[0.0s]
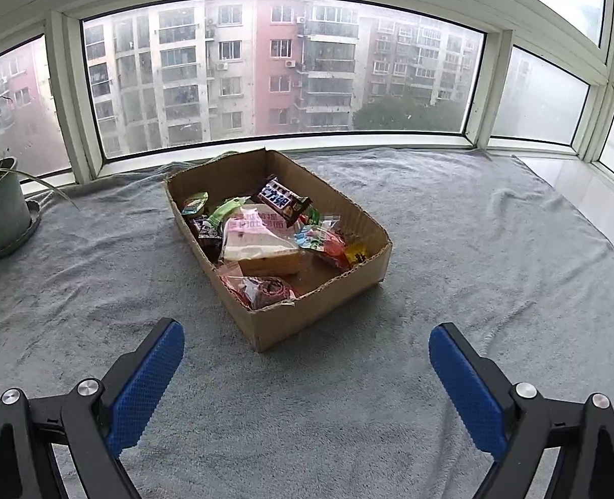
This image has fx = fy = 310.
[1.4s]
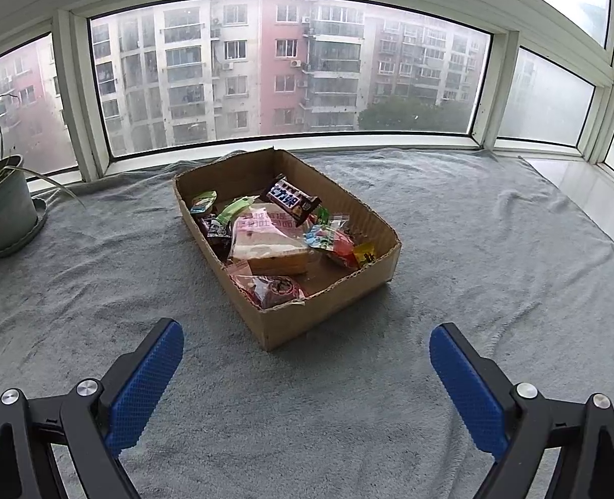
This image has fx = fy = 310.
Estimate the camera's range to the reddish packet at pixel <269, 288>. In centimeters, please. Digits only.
27.1

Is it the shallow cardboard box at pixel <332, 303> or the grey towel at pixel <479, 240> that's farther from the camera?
grey towel

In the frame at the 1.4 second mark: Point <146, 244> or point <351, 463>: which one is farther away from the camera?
point <146, 244>

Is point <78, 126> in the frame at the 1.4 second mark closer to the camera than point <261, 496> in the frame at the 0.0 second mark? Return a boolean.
False

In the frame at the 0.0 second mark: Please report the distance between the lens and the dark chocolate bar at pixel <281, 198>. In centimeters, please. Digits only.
33.9

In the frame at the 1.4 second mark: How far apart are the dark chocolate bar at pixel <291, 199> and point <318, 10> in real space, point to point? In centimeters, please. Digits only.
37.8

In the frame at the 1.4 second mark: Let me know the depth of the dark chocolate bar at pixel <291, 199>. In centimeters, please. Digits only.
33.8

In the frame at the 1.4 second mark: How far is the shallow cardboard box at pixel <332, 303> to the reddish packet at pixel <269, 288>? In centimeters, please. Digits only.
5.8

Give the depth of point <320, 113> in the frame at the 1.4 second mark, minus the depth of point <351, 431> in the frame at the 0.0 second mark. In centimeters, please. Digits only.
35.5

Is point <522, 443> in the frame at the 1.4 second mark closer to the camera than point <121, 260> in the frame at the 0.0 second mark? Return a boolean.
True

